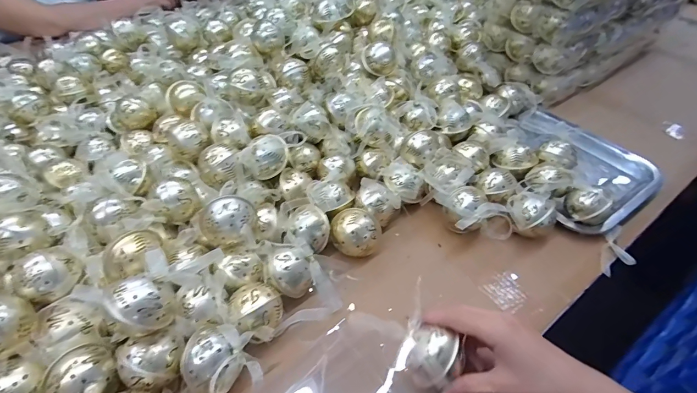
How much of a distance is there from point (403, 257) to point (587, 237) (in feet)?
0.80

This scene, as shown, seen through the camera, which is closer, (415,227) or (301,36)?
(415,227)

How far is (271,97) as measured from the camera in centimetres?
54.8

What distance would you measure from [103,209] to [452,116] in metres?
0.47

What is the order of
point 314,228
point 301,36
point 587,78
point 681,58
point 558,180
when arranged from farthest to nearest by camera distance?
point 681,58
point 587,78
point 301,36
point 558,180
point 314,228

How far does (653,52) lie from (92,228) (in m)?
1.24

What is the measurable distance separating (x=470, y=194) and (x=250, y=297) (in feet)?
0.94

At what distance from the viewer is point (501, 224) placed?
1.575 feet

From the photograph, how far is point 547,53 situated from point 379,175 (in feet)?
1.36

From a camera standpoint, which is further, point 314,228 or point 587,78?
point 587,78

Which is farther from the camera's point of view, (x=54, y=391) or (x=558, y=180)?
(x=558, y=180)

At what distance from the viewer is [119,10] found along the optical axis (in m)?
1.00

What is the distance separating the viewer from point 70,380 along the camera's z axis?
0.993 feet

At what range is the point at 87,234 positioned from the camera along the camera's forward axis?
0.40m

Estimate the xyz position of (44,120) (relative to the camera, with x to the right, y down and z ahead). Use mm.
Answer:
(-466, -116, 558)

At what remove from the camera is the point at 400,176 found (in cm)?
48.7

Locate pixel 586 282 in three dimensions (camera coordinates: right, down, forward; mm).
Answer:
(284, 102, 435)

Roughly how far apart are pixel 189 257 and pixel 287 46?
39.1 centimetres

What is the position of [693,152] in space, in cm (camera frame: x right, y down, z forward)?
(59.0, -7.6, 62.2)

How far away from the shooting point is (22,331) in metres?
0.32

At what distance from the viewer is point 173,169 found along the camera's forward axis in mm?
490

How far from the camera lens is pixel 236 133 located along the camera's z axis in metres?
0.48

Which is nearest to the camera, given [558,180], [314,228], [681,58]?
[314,228]
